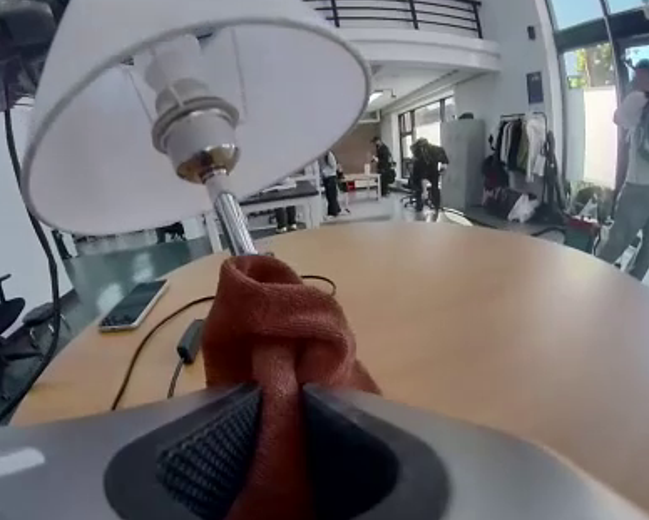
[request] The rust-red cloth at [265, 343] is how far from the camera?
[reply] roughly 10 centimetres
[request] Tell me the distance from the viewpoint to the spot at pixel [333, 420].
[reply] roughly 8 centimetres
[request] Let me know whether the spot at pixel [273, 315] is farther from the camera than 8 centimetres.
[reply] yes
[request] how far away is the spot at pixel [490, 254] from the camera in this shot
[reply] roughly 47 centimetres
